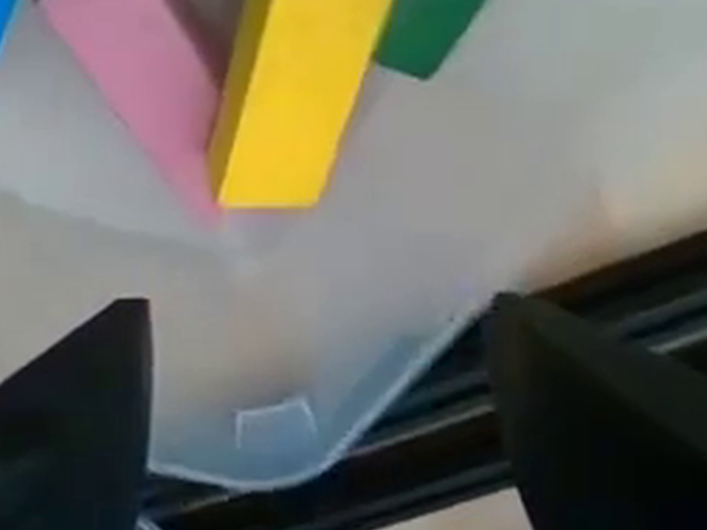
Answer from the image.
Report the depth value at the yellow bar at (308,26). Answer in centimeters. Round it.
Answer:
18
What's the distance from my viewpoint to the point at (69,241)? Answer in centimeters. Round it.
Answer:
25
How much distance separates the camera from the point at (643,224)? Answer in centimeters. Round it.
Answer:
29
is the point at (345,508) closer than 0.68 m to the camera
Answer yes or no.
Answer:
Yes.
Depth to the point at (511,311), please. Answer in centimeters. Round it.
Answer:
10
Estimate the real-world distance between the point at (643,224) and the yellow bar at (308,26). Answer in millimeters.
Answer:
147
